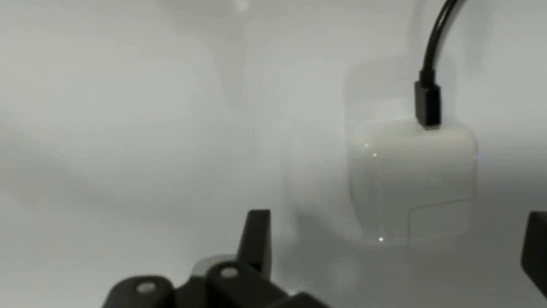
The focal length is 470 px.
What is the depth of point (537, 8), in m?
0.18
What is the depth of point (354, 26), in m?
0.18
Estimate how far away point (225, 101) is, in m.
0.18
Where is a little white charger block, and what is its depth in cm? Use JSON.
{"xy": [411, 162], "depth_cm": 17.2}
